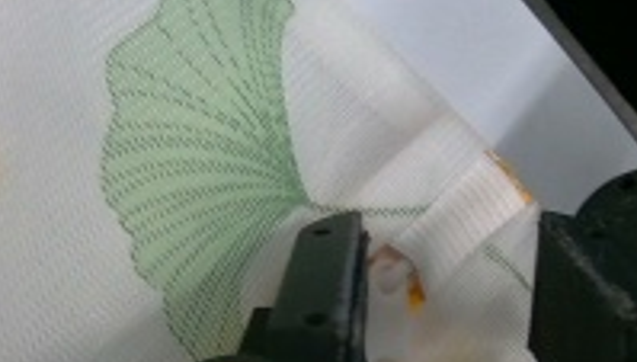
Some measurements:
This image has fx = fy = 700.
The z-distance from the camera to the spot at pixel <84, 49> is 4.1in.
The spot at pixel <203, 331> sits 3.7in from the camera.
The estimated depth of the spot at pixel <203, 257> from the camera is 4.0in.
Measured point to point, the spot at pixel <209, 197> and the spot at pixel <241, 152> are 0.4in apart.
Measured from the camera, the spot at pixel <209, 197> is 4.1in away.
As the crow flies, the spot at pixel <84, 49> to the spot at pixel <203, 257> is 1.3in.
